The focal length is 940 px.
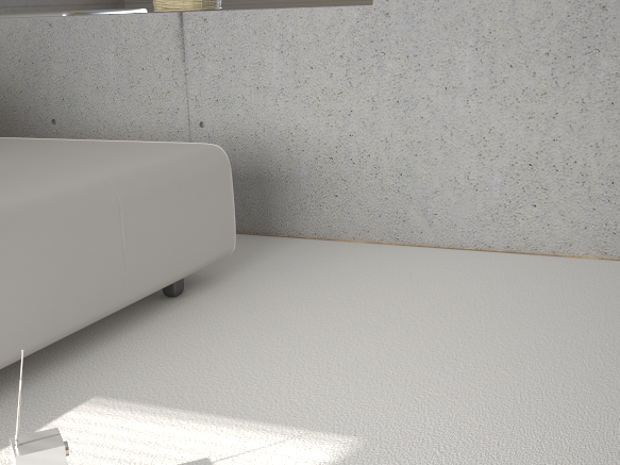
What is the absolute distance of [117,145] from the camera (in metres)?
3.66

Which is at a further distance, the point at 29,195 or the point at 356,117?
the point at 356,117

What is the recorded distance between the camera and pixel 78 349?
9.84 feet

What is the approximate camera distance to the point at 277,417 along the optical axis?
2431 mm

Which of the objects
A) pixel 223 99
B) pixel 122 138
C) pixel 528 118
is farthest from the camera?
pixel 122 138

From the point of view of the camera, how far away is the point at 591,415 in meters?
2.33

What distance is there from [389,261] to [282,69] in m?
0.98

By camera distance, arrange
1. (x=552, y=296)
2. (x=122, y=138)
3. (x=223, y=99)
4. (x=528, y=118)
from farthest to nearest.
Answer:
(x=122, y=138), (x=223, y=99), (x=528, y=118), (x=552, y=296)

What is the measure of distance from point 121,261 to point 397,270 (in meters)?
1.12

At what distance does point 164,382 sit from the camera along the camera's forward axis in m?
2.70

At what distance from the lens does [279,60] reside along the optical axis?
160 inches

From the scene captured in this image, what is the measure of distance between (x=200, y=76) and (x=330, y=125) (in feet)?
2.21

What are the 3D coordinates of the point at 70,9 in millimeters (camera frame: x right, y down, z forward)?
(-2169, -2032, 8578)

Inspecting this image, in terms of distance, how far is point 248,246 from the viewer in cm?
413

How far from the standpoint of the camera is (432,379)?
2.60 m

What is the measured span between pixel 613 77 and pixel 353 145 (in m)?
1.12

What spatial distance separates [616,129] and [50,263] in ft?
6.91

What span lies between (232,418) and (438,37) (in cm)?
193

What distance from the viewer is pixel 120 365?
2.85 metres

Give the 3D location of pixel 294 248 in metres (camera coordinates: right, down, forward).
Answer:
(-0.07, 0.07, 4.05)

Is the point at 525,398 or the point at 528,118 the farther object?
the point at 528,118

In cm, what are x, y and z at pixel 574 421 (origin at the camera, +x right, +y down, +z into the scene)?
(65, 46, 230)

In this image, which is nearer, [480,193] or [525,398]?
[525,398]
